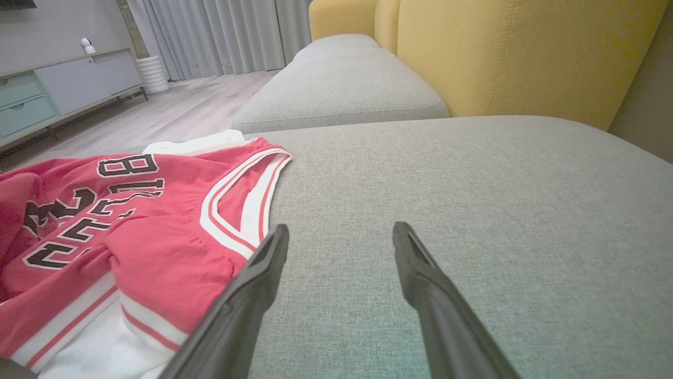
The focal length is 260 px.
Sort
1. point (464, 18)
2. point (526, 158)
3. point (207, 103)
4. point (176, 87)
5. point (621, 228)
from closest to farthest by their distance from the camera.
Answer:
1. point (621, 228)
2. point (526, 158)
3. point (464, 18)
4. point (207, 103)
5. point (176, 87)

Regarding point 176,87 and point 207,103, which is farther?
point 176,87

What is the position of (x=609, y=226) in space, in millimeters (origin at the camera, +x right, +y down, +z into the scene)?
(215, 12, 195)

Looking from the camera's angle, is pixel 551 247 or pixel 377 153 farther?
pixel 377 153

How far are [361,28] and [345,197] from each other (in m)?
2.75

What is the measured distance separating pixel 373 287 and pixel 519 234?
4.76 inches

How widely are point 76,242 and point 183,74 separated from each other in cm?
418.6

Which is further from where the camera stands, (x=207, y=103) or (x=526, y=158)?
(x=207, y=103)

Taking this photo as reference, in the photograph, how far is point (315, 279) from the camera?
17.8cm

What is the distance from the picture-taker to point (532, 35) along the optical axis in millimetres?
446

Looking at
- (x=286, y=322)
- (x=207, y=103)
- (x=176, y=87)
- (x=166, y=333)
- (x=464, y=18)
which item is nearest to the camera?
(x=166, y=333)

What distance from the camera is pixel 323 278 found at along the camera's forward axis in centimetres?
17.8

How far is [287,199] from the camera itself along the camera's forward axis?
0.803 feet

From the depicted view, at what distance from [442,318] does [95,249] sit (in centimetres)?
21.7

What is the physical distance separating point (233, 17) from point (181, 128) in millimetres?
2206

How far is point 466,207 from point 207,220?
0.22 metres

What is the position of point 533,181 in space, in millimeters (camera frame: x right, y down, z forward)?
(189, -28, 244)

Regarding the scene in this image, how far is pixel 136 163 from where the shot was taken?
0.27 m

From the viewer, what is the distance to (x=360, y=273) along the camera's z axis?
0.18 metres

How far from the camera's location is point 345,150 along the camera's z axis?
1.052 ft

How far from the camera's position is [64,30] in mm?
2014

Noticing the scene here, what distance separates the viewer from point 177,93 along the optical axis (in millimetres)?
2838

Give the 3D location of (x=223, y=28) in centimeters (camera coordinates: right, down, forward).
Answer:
(-141.0, -226.2, 315.6)
